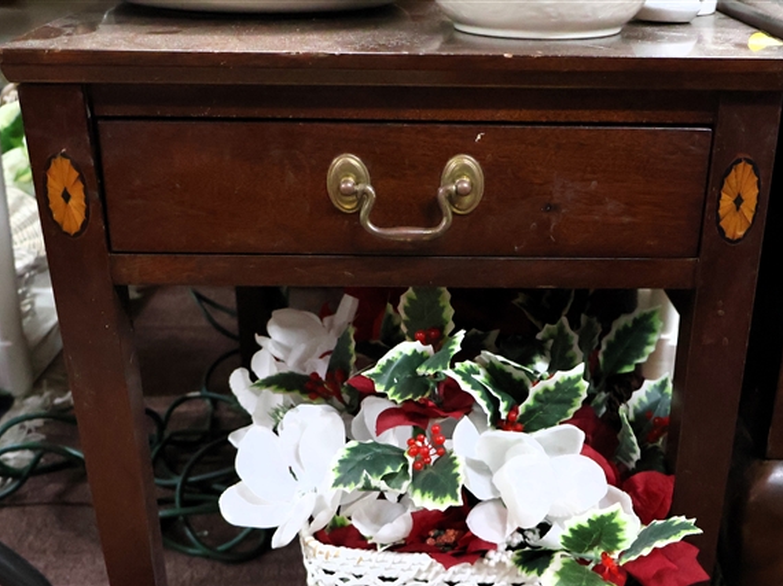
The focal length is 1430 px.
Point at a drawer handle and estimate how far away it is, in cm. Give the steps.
Location: (364, 196)
Edge pixels: (327, 192), (482, 195)
Apparent size = sqrt((482 - 327)^2 + (195 - 192)^2) = 155 px
Real size: about 10.9 cm
Distance from the camera = focal length * real size / apparent size = 1430 * 10.9 / 155 = 100.6 cm
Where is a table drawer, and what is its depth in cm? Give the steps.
Location: (404, 177)
Edge pixels: (107, 185), (701, 190)
Apparent size = sqrt((701 - 107)^2 + (190 - 185)^2) = 594 px
Real size: about 41.9 cm
Distance from the camera = focal length * real size / apparent size = 1430 * 41.9 / 594 = 100.9 cm
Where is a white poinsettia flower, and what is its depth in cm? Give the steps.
Location: (532, 472)
Edge pixels: (456, 450), (606, 490)
Apparent size = sqrt((606 - 456)^2 + (490 - 450)^2) = 155 px
Real size: about 11.9 cm
Distance from the camera = focal length * real size / apparent size = 1430 * 11.9 / 155 = 109.8 cm
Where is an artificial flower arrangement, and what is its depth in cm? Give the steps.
Location: (463, 443)
Edge pixels: (241, 402), (669, 485)
Apparent size = sqrt((669 - 241)^2 + (485 - 402)^2) = 436 px
Real size: about 34.9 cm
Distance from the camera = focal length * real size / apparent size = 1430 * 34.9 / 436 = 114.5 cm
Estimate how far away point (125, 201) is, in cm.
101.4
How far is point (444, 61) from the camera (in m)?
0.964
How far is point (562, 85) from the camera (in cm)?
97.6
